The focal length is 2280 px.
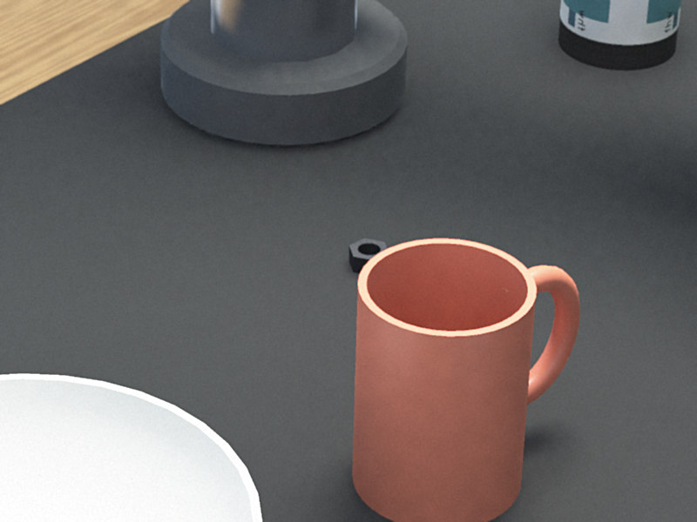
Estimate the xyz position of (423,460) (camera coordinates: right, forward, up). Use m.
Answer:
(0.028, 0.839, -0.073)

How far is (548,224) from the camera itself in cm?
104.3

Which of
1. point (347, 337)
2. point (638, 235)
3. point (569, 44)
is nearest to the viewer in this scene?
point (347, 337)

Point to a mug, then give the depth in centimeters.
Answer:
[450,383], 82.0 centimeters

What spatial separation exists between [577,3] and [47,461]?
1.424 ft

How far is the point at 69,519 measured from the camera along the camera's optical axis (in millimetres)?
849

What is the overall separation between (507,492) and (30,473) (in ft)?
0.591

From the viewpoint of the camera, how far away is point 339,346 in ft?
3.138

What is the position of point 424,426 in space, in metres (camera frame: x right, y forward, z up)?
(0.028, 0.831, -0.060)

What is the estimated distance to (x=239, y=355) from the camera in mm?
950

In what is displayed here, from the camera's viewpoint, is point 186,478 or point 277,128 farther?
point 277,128

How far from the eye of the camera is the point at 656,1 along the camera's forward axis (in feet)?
3.789

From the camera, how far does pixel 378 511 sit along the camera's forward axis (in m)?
0.863

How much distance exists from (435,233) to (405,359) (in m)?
0.222

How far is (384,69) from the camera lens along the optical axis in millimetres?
1100

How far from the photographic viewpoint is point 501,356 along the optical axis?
821 millimetres

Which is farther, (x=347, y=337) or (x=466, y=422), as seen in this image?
(x=347, y=337)

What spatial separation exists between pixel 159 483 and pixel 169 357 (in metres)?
0.109
